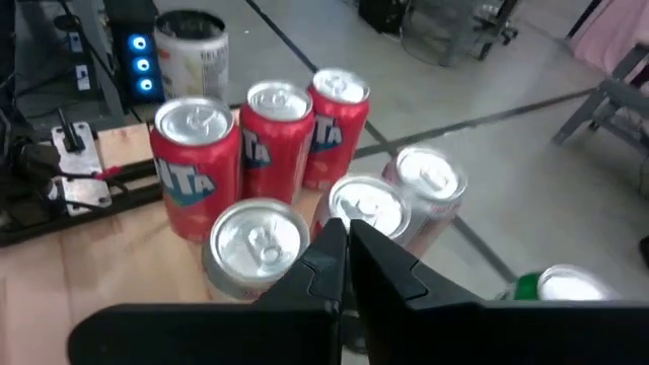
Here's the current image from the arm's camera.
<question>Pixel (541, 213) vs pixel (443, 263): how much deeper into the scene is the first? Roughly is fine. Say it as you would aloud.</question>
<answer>thirty-four centimetres</answer>
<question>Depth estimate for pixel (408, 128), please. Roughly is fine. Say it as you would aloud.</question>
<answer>two hundred twenty-three centimetres</answer>
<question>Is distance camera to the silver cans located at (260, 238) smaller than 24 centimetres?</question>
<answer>yes</answer>
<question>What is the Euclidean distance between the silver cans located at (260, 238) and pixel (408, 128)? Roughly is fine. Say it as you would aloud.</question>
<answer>two hundred seventeen centimetres</answer>
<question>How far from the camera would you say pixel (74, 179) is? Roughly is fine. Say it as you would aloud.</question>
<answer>forty-six centimetres</answer>
